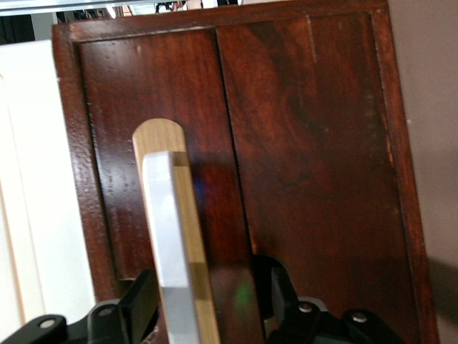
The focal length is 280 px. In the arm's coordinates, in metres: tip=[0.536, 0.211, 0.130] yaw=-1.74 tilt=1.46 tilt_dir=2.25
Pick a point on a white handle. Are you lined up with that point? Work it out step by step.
White handle: pixel (168, 243)
Where the gripper would land if it went straight down: (237, 260)
Gap right in the picture ≈ -0.004 m
Gap up in the picture ≈ 0.037 m
Picture right, in the arm's axes = (cos(yaw), sin(yaw)) = (cos(-1.74), sin(-1.74)) = (-0.168, -0.986)
Picture up, in the arm's axes = (-sin(yaw), cos(yaw)) = (0.986, -0.168)
Move = gap right × picture right + gap up × picture up = -0.004 × (-0.168, -0.986) + 0.037 × (0.986, -0.168) = (0.037, -0.002) m
Target = tip + move = (0.536, 0.211) + (0.037, -0.002) = (0.573, 0.209) m
Distance to move = √(0.037² + (-0.002)²) = 0.037 m
Lined up (within 0.02 m)? 0.037 ≥ 0.02, so no
